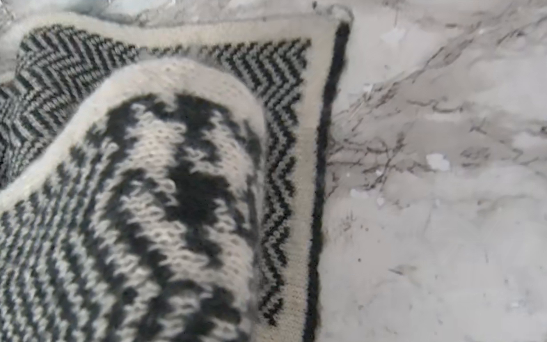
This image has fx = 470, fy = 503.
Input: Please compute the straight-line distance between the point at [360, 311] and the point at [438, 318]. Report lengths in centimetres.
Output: The point at [360, 311] and the point at [438, 318] sit about 4 cm from each other.
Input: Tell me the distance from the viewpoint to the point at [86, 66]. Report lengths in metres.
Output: Measured from the camera, the point at [86, 66] is 0.31 m away.
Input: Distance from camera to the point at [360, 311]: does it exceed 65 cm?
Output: no
